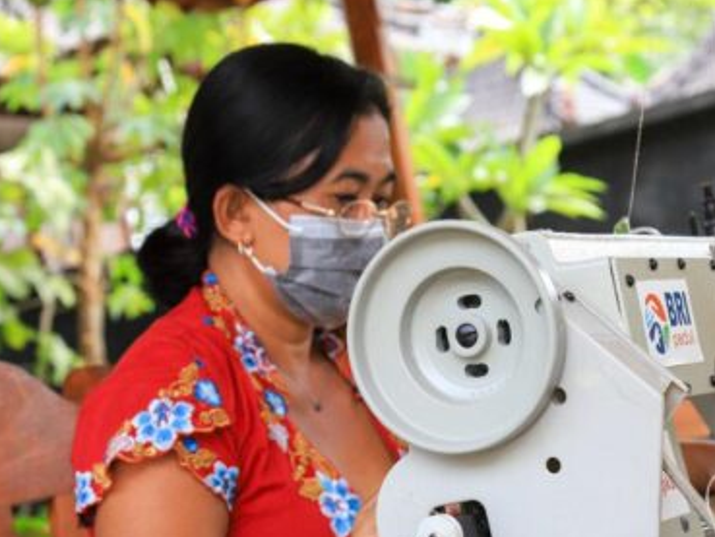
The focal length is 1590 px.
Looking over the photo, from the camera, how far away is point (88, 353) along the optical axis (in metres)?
6.69

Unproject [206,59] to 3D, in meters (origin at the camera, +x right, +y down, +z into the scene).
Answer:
(-0.61, -0.85, 6.52)

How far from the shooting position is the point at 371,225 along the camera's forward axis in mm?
2255

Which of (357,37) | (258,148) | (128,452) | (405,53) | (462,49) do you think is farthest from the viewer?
(462,49)

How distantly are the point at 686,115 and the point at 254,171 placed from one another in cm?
625

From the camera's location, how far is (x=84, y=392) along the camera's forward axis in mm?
2748

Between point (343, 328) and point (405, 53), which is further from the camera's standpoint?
point (405, 53)

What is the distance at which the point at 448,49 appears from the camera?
11.9m

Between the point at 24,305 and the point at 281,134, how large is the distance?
763 centimetres

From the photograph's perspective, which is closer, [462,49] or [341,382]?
[341,382]

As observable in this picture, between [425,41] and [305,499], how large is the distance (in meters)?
10.00

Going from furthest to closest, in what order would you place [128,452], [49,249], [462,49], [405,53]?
[462,49]
[49,249]
[405,53]
[128,452]

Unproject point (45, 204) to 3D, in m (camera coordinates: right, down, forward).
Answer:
(-1.31, -0.27, 6.81)

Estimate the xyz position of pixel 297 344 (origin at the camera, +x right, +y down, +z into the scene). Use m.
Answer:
(-0.09, 0.11, 2.38)

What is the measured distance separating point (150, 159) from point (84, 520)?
5.40 meters

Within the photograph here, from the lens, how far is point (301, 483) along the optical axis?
211 cm

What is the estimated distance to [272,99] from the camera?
2.26m

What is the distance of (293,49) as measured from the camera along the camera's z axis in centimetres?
233

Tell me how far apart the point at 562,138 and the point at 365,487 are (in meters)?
6.22

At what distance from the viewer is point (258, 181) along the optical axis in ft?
7.44

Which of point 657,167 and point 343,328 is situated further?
point 657,167

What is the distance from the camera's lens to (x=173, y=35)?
640 cm

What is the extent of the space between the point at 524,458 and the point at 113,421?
659 mm
